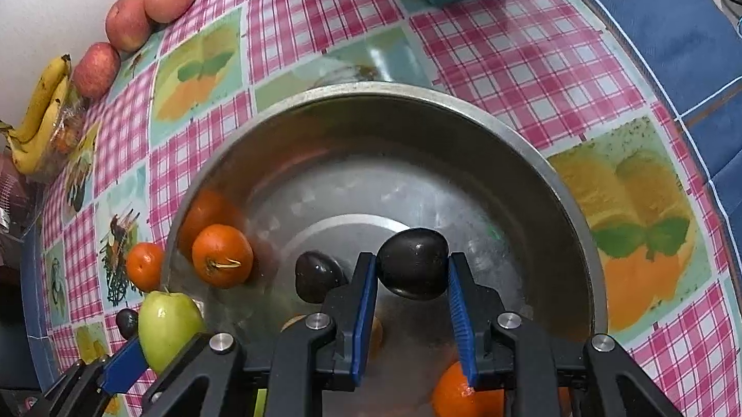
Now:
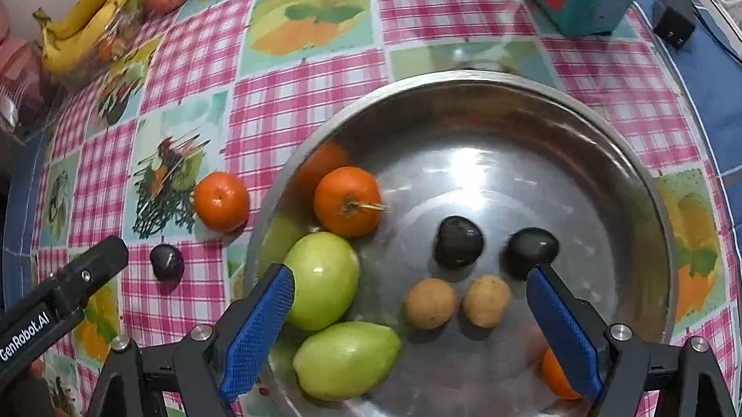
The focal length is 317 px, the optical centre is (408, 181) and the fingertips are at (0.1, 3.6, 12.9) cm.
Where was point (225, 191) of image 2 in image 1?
[145, 259]
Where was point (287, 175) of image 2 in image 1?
[172, 240]
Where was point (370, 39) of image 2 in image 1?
[240, 82]
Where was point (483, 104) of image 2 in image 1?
[331, 121]
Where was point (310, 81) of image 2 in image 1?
[197, 140]
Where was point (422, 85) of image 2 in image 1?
[263, 122]
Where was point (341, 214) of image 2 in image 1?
[208, 274]
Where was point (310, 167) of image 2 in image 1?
[188, 229]
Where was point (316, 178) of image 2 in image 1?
[196, 237]
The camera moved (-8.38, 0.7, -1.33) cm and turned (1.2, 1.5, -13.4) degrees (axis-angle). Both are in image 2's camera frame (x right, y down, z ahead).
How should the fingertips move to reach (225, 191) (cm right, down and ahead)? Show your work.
In image 1: (145, 259)
Lens distortion: too large to triangulate
Depth ≈ 16.0 cm
Right of the camera ≈ -10.5 cm
Down from the camera ≈ 0.6 cm
Offset = (right, down, depth) − fingertips = (-10.5, 0.6, 16.0) − (0.1, 3.6, 12.9) = (-10.6, -3.0, 3.1) cm
Would the fingertips close on that exact spot? no
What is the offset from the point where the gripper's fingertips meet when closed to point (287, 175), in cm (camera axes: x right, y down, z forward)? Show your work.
In image 1: (172, 240)
Lens distortion: too large to triangulate
Depth ≈ 15.4 cm
Right of the camera ≈ -6.2 cm
Down from the camera ≈ -0.3 cm
Offset = (right, down, depth) − fingertips = (-6.2, -0.3, 15.4) − (0.1, 3.6, 12.9) = (-6.3, -3.9, 2.5) cm
Would the fingertips close on that exact spot? no
